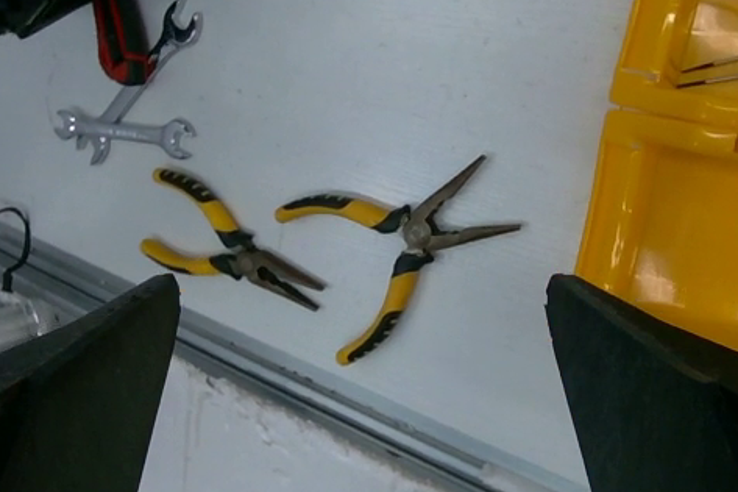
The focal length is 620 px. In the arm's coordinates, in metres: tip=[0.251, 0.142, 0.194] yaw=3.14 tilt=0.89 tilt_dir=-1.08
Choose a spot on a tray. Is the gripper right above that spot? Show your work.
Tray: pixel (712, 244)
Going straight down, the gripper lands at: (560, 204)
Offset right in the image: about 0.072 m
Offset up in the image: about -0.016 m
Image right, in the arm's axes = (cos(yaw), sin(yaw)) = (cos(3.14), sin(3.14)) = (-1.000, 0.002)
Image up, in the arm's axes = (-sin(yaw), cos(yaw)) = (-0.002, -1.000)
Move = offset right * image right + offset up * image up = 0.072 * (-1.000, 0.002) + (-0.016) * (-0.002, -1.000) = (-0.072, 0.016) m
New position = tip + move = (0.251, 0.142) + (-0.072, 0.016) = (0.179, 0.158) m
Length of the move = sqrt((-0.072)^2 + 0.016^2) = 0.074 m
Lined up (within 0.02 m)? 0.074 >= 0.02, so no
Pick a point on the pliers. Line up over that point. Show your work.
Pliers: pixel (400, 233)
Going straight down, the gripper lands at: (560, 204)
Offset right in the image: about -0.095 m
Offset up in the image: about -0.022 m
Image right, in the arm's axes = (cos(yaw), sin(yaw)) = (cos(3.14), sin(3.14)) = (-1.000, 0.002)
Image up, in the arm's axes = (-sin(yaw), cos(yaw)) = (-0.002, -1.000)
Move = offset right * image right + offset up * image up = -0.095 * (-1.000, 0.002) + (-0.022) * (-0.002, -1.000) = (0.095, 0.022) m
New position = tip + move = (0.251, 0.142) + (0.095, 0.022) = (0.346, 0.164) m
Length of the move = sqrt(0.095^2 + 0.022^2) = 0.098 m
Lined up before moving (within 0.02 m)? 0.098 >= 0.02, so no
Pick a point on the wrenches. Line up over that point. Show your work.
Wrenches: pixel (127, 131)
Going straight down, the gripper lands at: (560, 204)
Offset right in the image: about -0.333 m
Offset up in the image: about 0.043 m
Image right, in the arm's axes = (cos(yaw), sin(yaw)) = (cos(3.14), sin(3.14)) = (-1.000, 0.002)
Image up, in the arm's axes = (-sin(yaw), cos(yaw)) = (-0.002, -1.000)
Move = offset right * image right + offset up * image up = -0.333 * (-1.000, 0.002) + 0.043 * (-0.002, -1.000) = (0.333, -0.044) m
New position = tip + move = (0.251, 0.142) + (0.333, -0.044) = (0.584, 0.098) m
Length of the move = sqrt(0.333^2 + (-0.044)^2) = 0.336 m
Lined up before moving (within 0.02 m)? 0.336 >= 0.02, so no
